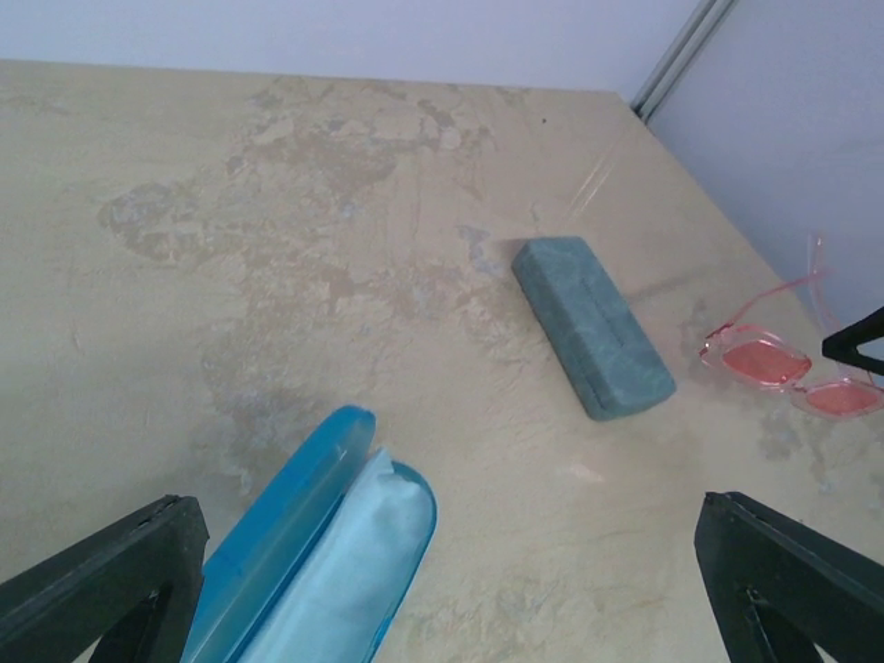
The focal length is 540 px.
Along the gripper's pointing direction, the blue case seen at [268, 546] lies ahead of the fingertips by 9 cm.
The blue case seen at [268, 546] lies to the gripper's left.
